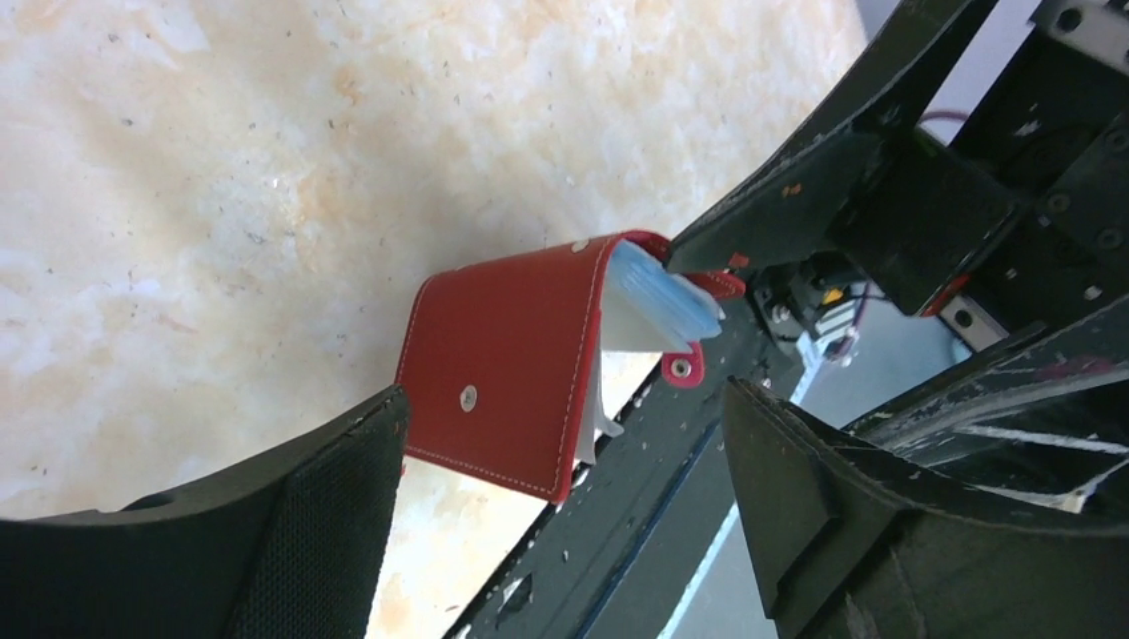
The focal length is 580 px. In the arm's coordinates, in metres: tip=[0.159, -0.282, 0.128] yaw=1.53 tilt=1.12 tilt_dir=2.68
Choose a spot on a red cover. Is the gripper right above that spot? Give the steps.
Red cover: pixel (503, 325)
Going straight down, the gripper lands at: (436, 387)
Gap right in the picture ≈ 0.012 m
Gap up in the picture ≈ 0.022 m
Picture right, in the arm's axes = (cos(yaw), sin(yaw)) = (cos(1.53), sin(1.53)) = (0.041, 0.999)
Picture up, in the arm's axes = (-sin(yaw), cos(yaw)) = (-0.999, 0.041)
Move = gap right · picture right + gap up · picture up = 0.012 · (0.041, 0.999) + 0.022 · (-0.999, 0.041) = (-0.021, 0.013) m
Target = tip + move = (0.159, -0.282) + (-0.021, 0.013) = (0.138, -0.269) m
Length of the move = √((-0.021)² + 0.013²) = 0.025 m
Lined up (within 0.02 m)? 0.025 ≥ 0.02, so no
